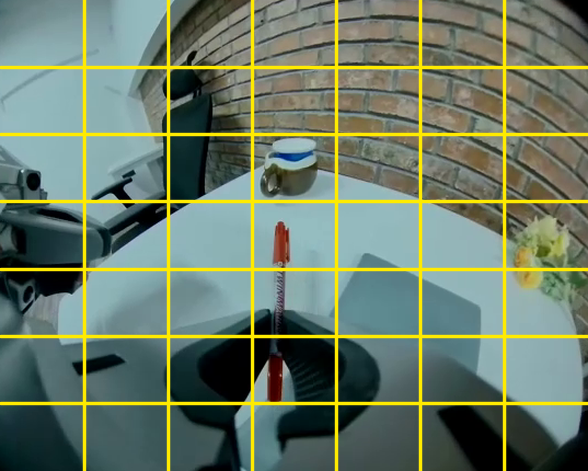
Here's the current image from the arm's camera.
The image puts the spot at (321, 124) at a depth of 42 centimetres.
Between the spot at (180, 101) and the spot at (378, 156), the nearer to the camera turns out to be the spot at (378, 156).
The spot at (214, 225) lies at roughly 25 centimetres from the camera.
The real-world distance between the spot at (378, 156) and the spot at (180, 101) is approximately 119 centimetres.
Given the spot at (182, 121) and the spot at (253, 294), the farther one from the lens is the spot at (182, 121).
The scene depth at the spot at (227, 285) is 17 centimetres.
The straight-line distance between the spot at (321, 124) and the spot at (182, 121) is 63 centimetres.
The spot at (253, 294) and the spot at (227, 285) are 3 centimetres apart.
